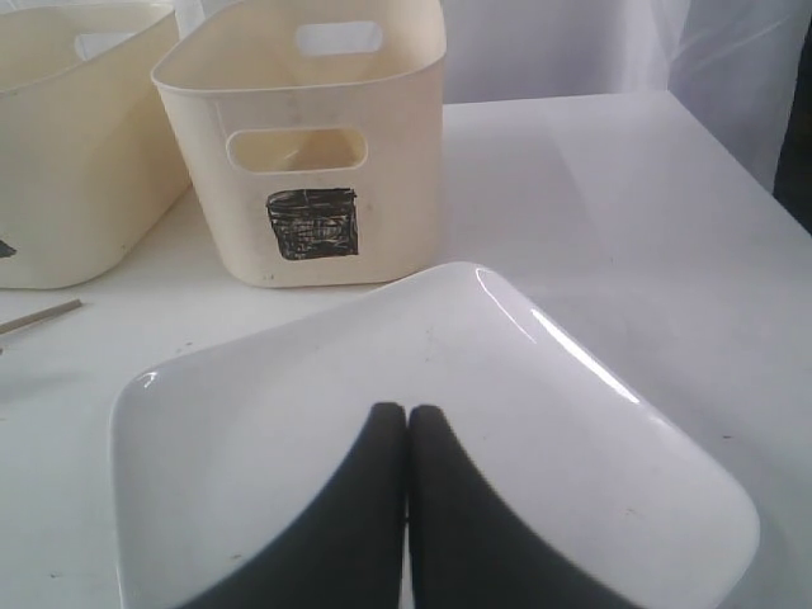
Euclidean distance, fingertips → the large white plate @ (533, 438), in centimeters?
20.8 cm

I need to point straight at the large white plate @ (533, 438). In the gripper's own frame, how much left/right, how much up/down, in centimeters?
Right 6.7 cm, down 11.2 cm

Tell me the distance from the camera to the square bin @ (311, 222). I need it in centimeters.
37.8 cm

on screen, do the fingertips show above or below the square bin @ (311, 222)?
Below

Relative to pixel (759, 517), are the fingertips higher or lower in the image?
Higher

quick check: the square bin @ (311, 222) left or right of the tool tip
Left

